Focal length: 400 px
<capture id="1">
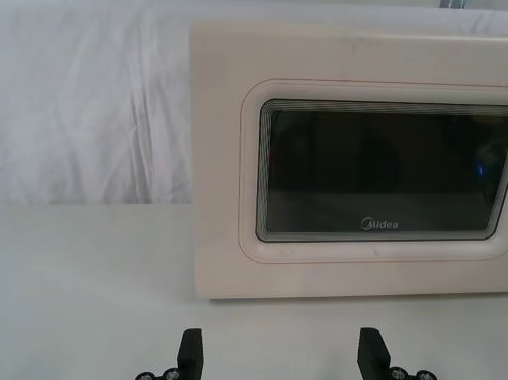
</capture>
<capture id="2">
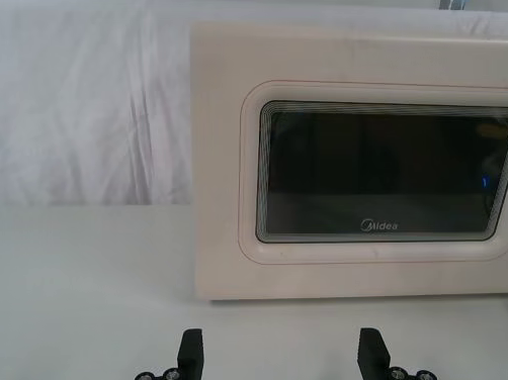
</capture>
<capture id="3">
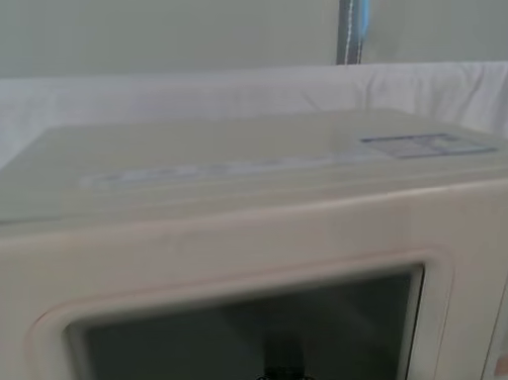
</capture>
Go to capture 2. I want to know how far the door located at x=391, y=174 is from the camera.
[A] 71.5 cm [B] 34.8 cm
[B] 34.8 cm
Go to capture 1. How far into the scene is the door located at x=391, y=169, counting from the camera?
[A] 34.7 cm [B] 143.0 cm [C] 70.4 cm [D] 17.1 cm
[A] 34.7 cm
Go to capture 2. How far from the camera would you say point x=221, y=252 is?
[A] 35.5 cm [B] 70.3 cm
[A] 35.5 cm
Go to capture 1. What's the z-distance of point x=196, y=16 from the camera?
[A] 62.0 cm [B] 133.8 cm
[A] 62.0 cm
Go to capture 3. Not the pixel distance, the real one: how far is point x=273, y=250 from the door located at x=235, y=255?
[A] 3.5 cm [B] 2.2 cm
[B] 2.2 cm
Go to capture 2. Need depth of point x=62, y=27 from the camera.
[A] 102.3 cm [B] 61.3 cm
[B] 61.3 cm
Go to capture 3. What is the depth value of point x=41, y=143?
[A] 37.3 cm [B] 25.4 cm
[A] 37.3 cm
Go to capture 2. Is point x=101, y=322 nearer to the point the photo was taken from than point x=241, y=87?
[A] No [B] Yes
[A] No
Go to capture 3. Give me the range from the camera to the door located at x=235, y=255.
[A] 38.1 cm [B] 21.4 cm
[B] 21.4 cm
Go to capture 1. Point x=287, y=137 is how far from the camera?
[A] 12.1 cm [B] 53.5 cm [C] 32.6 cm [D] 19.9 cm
[C] 32.6 cm
